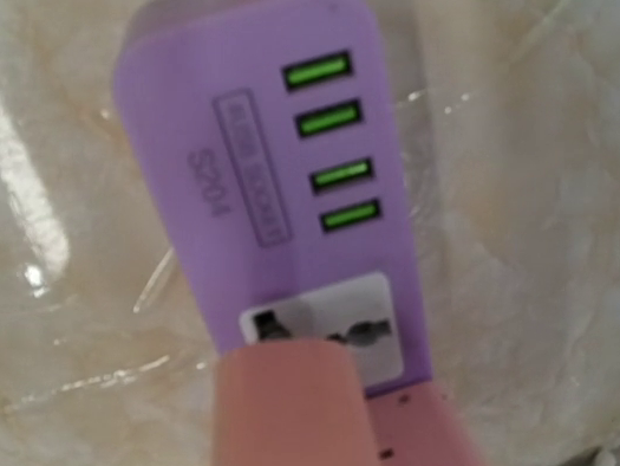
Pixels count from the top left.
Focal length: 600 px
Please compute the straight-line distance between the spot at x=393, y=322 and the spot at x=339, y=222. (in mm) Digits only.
31

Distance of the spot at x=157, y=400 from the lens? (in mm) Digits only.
179

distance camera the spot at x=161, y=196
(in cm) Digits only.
11.0

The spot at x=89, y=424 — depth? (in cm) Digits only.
17.9

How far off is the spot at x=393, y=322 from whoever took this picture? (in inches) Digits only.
5.4

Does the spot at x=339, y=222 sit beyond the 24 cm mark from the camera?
no

